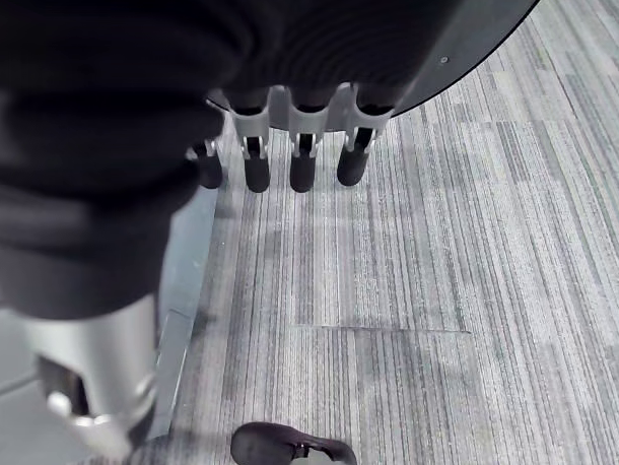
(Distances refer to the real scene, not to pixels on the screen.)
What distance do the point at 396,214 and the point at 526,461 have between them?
423mm

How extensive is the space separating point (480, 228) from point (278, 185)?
392mm

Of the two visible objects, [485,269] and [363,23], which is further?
[485,269]

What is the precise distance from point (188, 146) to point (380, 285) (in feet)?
1.71

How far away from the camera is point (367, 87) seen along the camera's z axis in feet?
0.34

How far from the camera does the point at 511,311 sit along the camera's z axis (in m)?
0.54

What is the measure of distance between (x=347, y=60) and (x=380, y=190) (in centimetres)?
58.4

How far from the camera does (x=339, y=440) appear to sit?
447 mm

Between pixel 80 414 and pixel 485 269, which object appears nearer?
pixel 80 414

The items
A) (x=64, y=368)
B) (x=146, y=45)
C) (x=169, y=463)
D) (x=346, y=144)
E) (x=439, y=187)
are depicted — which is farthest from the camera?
(x=439, y=187)

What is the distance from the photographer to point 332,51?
0.07 meters

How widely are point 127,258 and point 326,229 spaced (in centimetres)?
53.9

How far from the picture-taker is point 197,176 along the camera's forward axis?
73 millimetres

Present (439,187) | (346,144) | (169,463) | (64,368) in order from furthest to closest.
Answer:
1. (439,187)
2. (169,463)
3. (346,144)
4. (64,368)

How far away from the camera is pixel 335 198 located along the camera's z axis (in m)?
0.63

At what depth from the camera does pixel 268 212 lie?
0.62 m

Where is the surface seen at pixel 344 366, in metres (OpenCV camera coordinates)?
(0.056, 0.213, 0.497)

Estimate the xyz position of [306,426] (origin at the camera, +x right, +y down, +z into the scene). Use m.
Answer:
(-0.004, 0.290, 0.459)

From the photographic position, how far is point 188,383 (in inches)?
19.04

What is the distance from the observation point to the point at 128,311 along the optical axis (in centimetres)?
7.3

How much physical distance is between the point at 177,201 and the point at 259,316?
48.7 centimetres

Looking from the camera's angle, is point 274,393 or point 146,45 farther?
point 274,393

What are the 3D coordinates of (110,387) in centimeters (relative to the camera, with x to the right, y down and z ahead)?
(-5.2, 4.0, 7.9)
